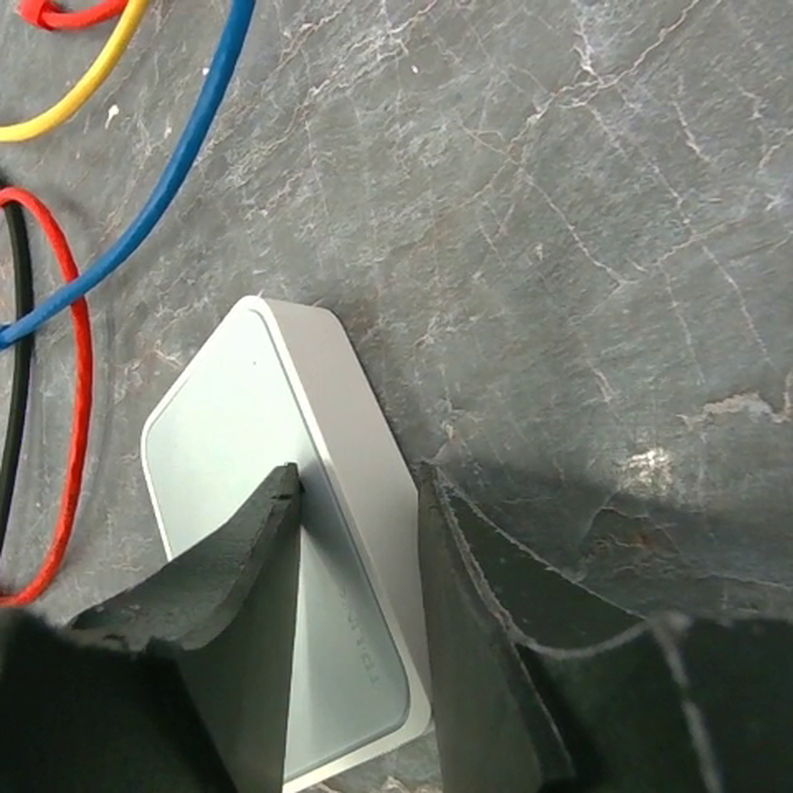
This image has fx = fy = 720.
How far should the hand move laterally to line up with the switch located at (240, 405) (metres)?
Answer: 0.027 metres to the left.
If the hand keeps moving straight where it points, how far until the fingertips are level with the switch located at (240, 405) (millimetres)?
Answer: 20 millimetres.
